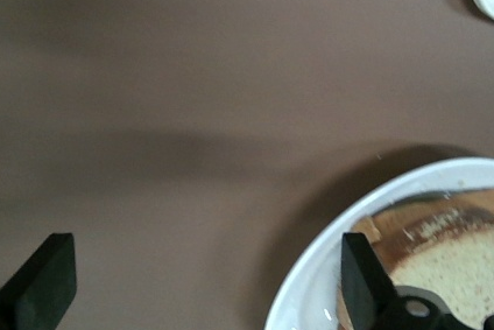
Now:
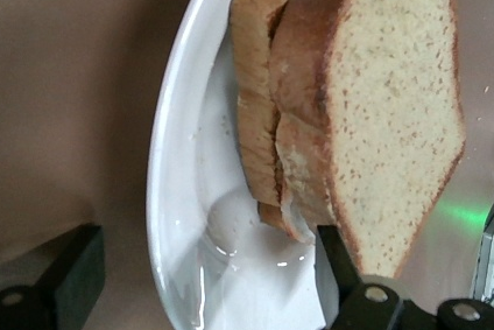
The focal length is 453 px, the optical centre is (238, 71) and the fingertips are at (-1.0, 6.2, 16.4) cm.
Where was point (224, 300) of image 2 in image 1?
out of view
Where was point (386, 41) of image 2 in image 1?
[433, 282]
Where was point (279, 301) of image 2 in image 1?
out of view
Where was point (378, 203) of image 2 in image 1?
out of view
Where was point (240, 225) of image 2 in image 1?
[322, 329]
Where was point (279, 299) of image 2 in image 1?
out of view
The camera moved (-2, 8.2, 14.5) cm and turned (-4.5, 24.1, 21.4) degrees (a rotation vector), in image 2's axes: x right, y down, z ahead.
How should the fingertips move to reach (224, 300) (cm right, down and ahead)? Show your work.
In image 1: out of view, so can't triangulate
Estimated depth ~ 18.3 cm
Right of the camera = (x - centre x) * depth / focal length = (224 - 238) * 18.3 / 453 = -0.6 cm
Down from the camera = (y - centre y) * depth / focal length = (300 - 71) * 18.3 / 453 = 9.3 cm
From the fingertips = (right, down, depth) - fingertips = (-0.6, 9.3, 18.3) - (-1.0, 6.2, 16.4) = (0.4, 3.1, 1.9) cm
Between the fingers? no
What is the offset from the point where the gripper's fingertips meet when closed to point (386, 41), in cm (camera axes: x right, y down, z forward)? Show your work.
In image 1: (433, 282)
Lens distortion: small
With the camera's turn undone = (433, 282) rotated by (4.5, -24.1, -21.4) degrees = (281, 180)
Shift in y = 180 - 41 = 139 px
Pixels from centre = 180 - 71 = 109 px
Depth = (focal length * move down - pixels from centre * move ahead) / shift = (453 * 8.2 - 109 * 14.5) / 139 = (3714.6 - 1580.5) / 139 = 2134.1 / 139 = 15.4 cm
Right of the camera = (x - centre x) * depth / focal length = (386 - 238) * 15.4 / 453 = 5.0 cm
Down from the camera = (y - centre y) * depth / focal length = (41 - 71) * 15.4 / 453 = -1.0 cm
From the fingertips = (right, down, depth) - fingertips = (5.0, -1.0, 15.4) - (-1.0, 6.2, 16.4) = (6.0, -7.2, -1.0) cm
Between the fingers? no
